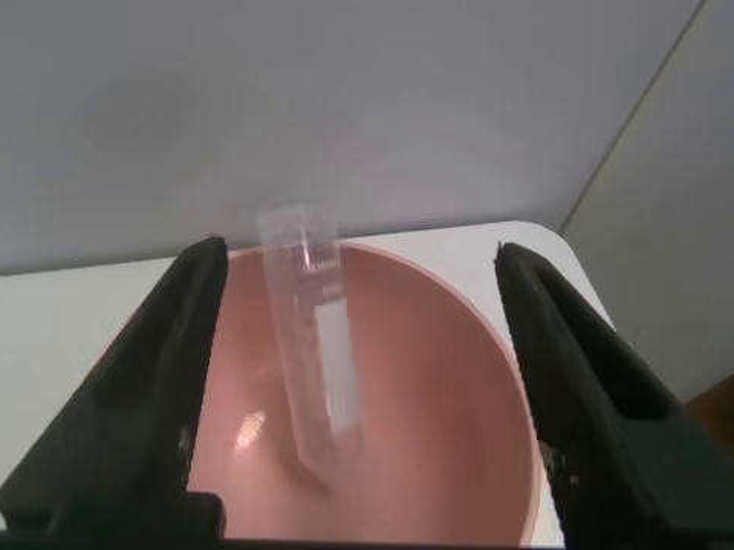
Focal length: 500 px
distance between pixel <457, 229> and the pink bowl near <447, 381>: 5.1 inches.
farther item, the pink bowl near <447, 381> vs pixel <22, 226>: Pixel <22, 226>.
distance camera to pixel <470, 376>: 7.6 inches.
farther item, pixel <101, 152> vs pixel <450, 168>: Pixel <450, 168>.
